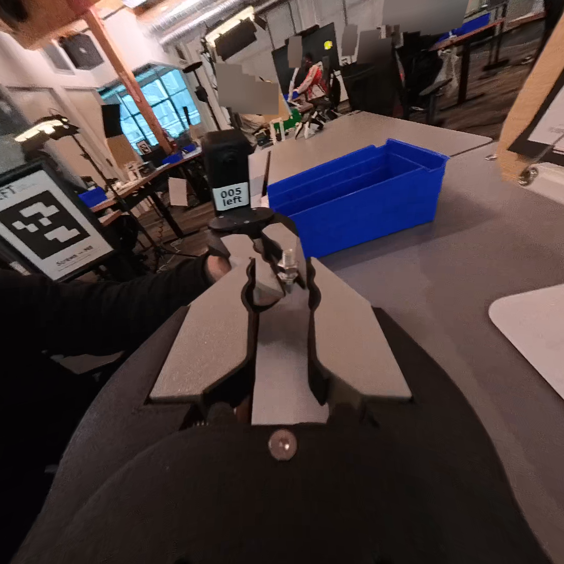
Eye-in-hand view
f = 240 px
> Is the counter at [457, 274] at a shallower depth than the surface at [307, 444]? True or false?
False
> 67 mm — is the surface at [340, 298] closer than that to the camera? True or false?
False
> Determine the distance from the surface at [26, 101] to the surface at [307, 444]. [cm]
575 cm
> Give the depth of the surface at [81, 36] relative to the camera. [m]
4.05 m
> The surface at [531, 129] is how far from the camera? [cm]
18 cm
